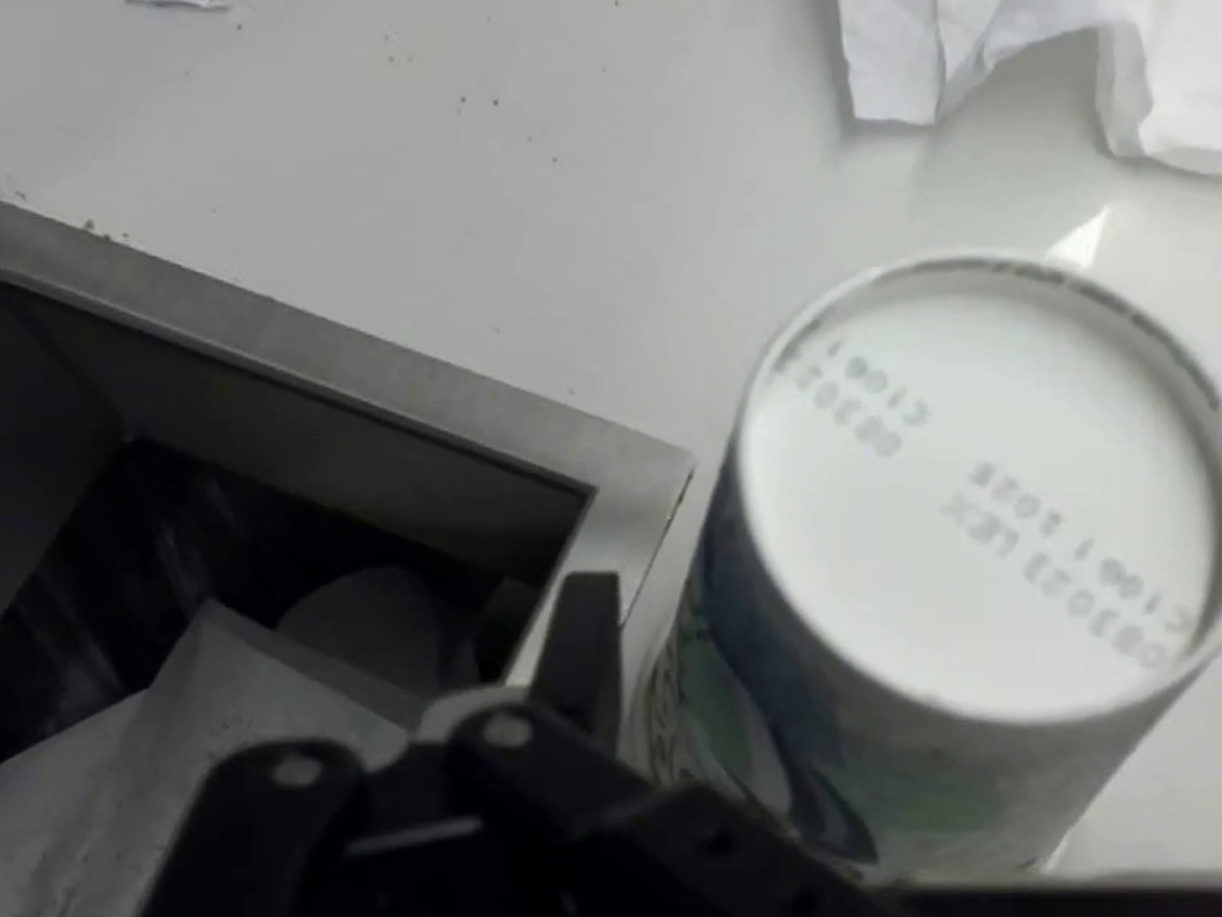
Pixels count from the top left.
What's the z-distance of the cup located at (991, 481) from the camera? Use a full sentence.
The estimated depth of the cup located at (991, 481) from the camera is 5.1 in.
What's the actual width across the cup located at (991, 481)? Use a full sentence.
The cup located at (991, 481) has a width of 2.2 in.
